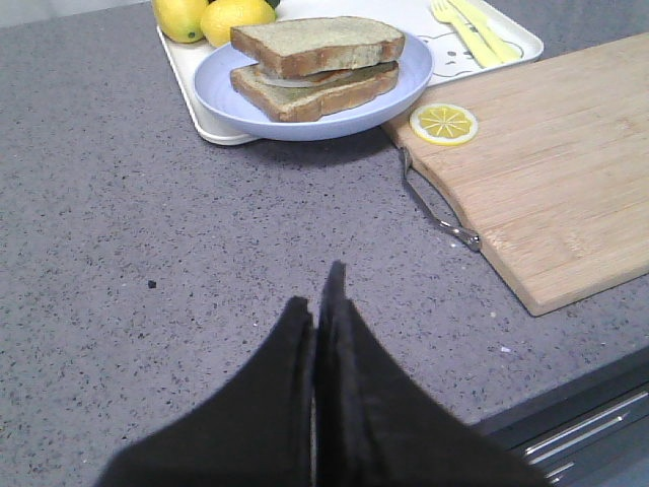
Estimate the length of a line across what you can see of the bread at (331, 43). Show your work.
Actual size ≈ 14.0 cm
Edges: (247, 54), (403, 35)
Size in pixels = √((403 − 247)² + (54 − 35)²) = 157 px
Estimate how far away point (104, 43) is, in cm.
59.5
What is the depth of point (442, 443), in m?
0.064
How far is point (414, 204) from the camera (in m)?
0.399
